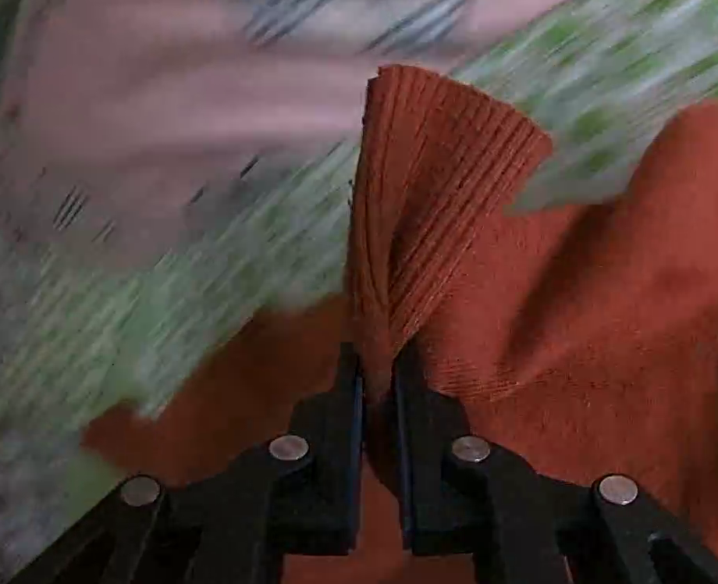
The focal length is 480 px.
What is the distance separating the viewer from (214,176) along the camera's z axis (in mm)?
519

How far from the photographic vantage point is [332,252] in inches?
15.36

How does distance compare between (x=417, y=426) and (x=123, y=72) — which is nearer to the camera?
(x=417, y=426)

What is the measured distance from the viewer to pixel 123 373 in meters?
0.68

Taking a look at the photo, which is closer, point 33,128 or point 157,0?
point 157,0

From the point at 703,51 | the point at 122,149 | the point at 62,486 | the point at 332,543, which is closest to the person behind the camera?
the point at 332,543

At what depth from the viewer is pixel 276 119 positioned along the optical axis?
43.5 centimetres

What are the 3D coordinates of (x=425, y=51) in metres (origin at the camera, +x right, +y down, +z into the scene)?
(0.053, -0.192, 0.348)

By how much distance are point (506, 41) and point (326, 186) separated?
201mm

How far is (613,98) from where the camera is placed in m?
0.22

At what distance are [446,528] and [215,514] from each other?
34 mm

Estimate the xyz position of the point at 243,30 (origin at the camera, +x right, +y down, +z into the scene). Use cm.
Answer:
(-10.1, -21.9, 35.6)

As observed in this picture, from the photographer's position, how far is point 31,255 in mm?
760

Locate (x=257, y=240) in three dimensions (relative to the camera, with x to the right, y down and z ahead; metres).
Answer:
(-0.104, -0.051, 0.485)

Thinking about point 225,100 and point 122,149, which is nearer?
point 225,100

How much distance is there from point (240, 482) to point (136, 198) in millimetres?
601

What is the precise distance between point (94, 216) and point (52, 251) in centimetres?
23.0

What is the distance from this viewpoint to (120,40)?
1.223ft

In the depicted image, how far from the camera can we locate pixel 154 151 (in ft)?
1.59

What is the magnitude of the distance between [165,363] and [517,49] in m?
0.52

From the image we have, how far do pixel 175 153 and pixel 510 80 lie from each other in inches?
14.25

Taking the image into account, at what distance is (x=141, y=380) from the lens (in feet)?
1.98

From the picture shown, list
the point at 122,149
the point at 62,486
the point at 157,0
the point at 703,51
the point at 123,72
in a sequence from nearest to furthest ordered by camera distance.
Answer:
the point at 703,51, the point at 157,0, the point at 123,72, the point at 122,149, the point at 62,486
